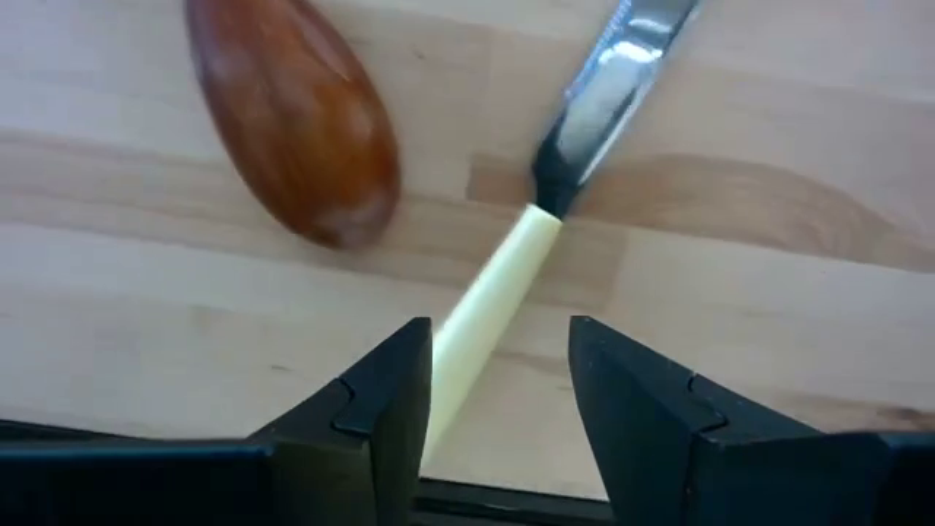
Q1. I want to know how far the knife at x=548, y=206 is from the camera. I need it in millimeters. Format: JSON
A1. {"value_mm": 126}

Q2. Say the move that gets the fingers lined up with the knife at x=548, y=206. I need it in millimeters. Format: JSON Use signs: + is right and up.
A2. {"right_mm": 11, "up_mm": 25}

